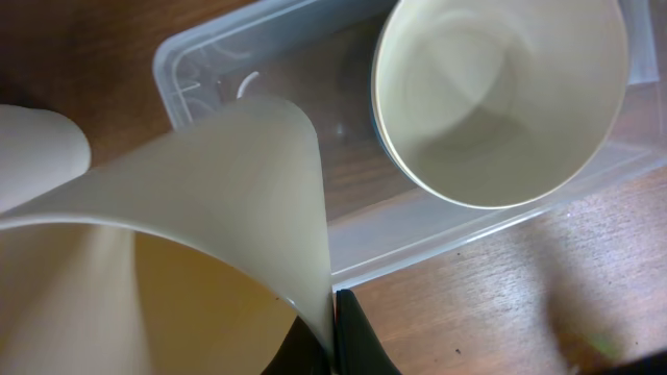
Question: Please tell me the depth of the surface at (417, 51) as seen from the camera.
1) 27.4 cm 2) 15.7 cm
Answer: 1

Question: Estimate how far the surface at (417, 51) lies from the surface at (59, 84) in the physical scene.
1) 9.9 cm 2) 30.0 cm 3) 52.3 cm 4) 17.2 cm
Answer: 2

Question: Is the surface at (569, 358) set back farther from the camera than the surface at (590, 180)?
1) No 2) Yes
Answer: 2

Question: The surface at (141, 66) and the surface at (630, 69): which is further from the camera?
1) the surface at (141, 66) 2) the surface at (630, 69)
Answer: 1

